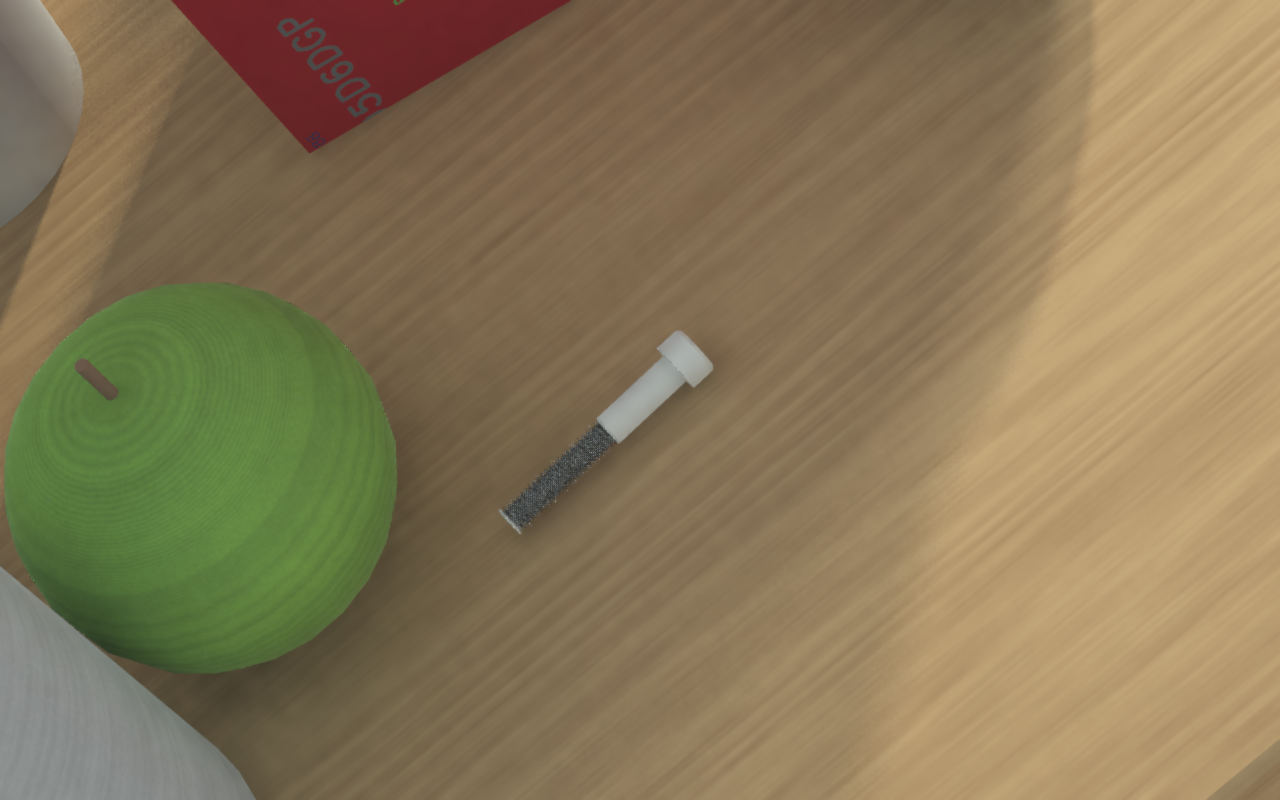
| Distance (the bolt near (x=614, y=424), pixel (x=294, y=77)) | 9.9 centimeters |
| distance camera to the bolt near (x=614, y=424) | 73.6 centimeters |
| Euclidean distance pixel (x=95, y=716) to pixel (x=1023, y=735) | 14.7 centimeters |
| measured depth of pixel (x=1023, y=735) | 68.4 centimeters |
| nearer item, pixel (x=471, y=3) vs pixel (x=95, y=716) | pixel (x=95, y=716) |
